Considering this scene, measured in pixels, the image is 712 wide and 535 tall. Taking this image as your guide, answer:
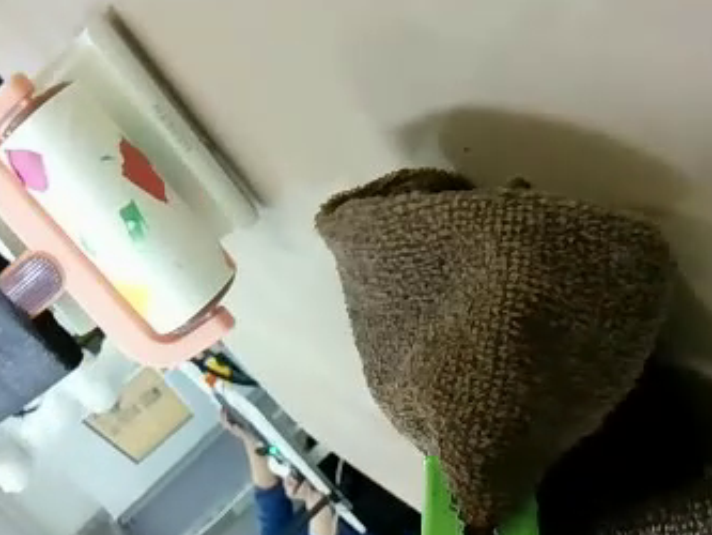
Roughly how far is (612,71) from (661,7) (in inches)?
0.71

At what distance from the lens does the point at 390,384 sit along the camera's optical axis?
144 mm

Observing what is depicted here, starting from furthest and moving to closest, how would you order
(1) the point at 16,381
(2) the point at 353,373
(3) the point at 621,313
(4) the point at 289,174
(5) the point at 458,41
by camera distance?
(2) the point at 353,373 > (1) the point at 16,381 > (4) the point at 289,174 > (5) the point at 458,41 > (3) the point at 621,313

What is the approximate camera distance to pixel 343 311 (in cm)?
35.3

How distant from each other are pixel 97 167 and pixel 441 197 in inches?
7.10

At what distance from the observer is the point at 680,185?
0.123 m

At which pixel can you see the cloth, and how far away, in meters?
(505, 304), 0.122 meters

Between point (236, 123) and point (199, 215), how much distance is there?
0.161ft

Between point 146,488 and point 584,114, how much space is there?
20.073 ft

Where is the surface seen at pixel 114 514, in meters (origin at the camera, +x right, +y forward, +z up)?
(-1.872, 5.672, -1.927)

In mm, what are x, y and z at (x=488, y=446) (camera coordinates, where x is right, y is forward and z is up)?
(21, 120, -28)

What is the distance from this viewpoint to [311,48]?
190 millimetres

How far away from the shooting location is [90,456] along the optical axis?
17.917 feet

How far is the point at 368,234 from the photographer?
0.478ft

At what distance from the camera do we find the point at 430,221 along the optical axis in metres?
0.136

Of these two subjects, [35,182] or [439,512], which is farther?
[35,182]

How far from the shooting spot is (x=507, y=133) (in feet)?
0.501

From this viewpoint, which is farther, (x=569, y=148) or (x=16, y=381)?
(x=16, y=381)
